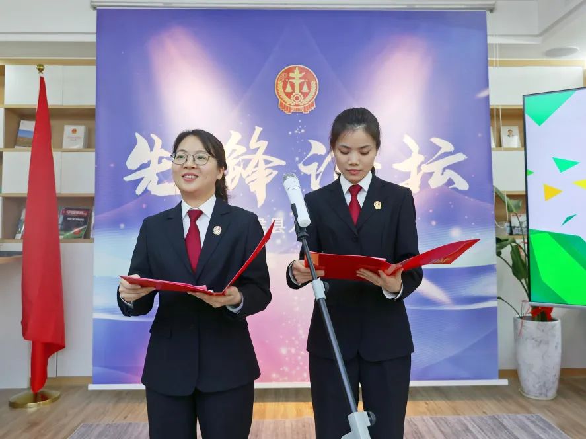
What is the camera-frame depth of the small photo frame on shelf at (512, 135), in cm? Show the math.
Edges: (510, 126), (510, 148)
True size across the view ≈ 18.4 cm
Size in the image = 148 − 126 = 22 px
Focal length ≈ 480 px
Depth = focal length × true size ÷ size in the image = 480 × 18.4 ÷ 22 = 401.5 cm
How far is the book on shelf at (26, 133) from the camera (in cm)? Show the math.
Edges: (27, 120), (23, 147)
True size across the view ≈ 22.6 cm
Size in the image = √((27 − 23)² + (147 − 120)²) = 27 px
Depth = focal length × true size ÷ size in the image = 480 × 22.6 ÷ 27 = 401.8 cm
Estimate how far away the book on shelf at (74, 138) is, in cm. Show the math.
Edges: (63, 136), (86, 136)
True size across the view ≈ 19.3 cm
Size in the image = 86 − 63 = 23 px
Depth = focal length × true size ÷ size in the image = 480 × 19.3 ÷ 23 = 402.8 cm
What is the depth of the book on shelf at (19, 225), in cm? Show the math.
Edges: (24, 207), (18, 239)
True size across the view ≈ 26.3 cm
Size in the image = √((24 − 18)² + (239 − 207)²) = 33 px
Depth = focal length × true size ÷ size in the image = 480 × 26.3 ÷ 33 = 382.5 cm
